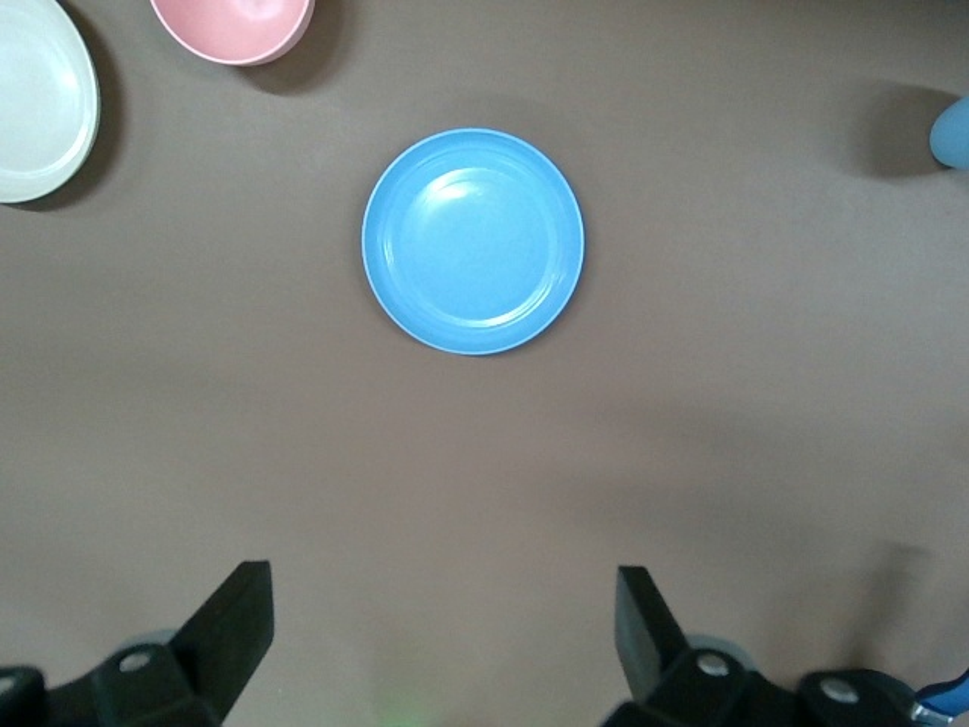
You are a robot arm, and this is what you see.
The gap from the gripper tips to the blue plate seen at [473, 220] is around 0.418 metres.
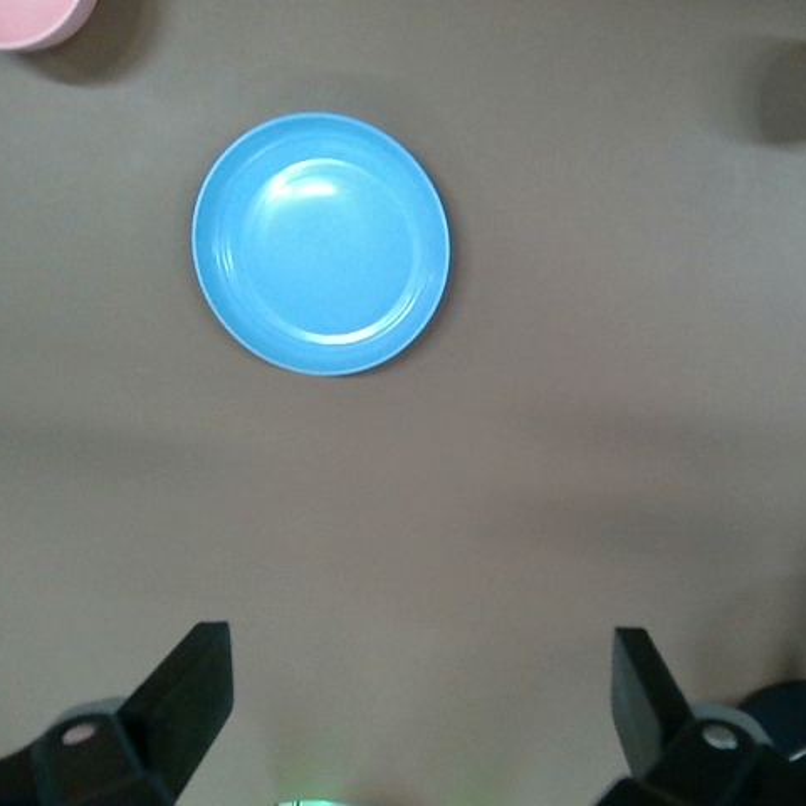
The gap from the gripper tips to the blue plate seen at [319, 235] is around 0.418 metres.
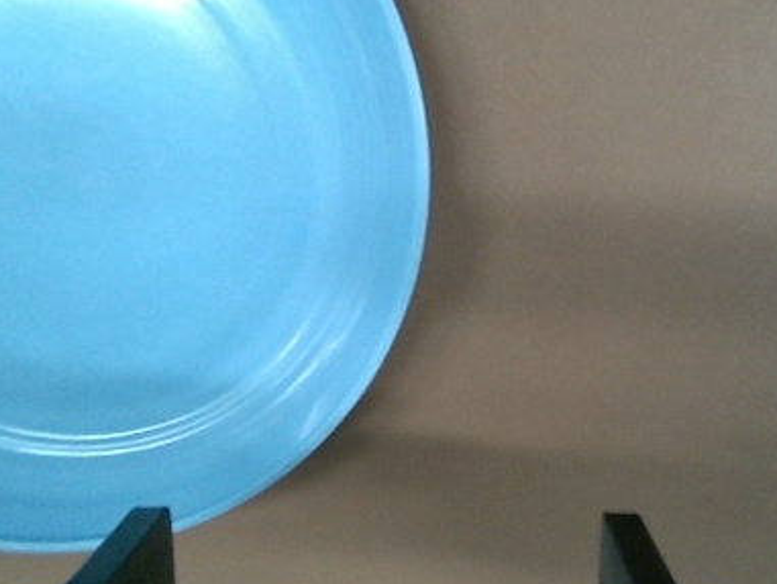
The gap from the gripper tips to the blue plate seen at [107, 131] is around 0.122 metres.
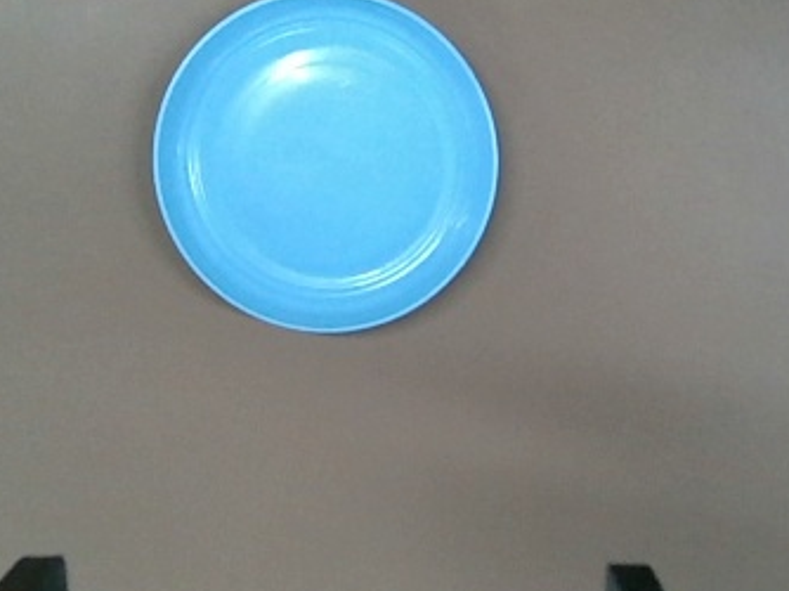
The gap from the gripper tips to the blue plate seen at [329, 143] is around 0.402 metres.
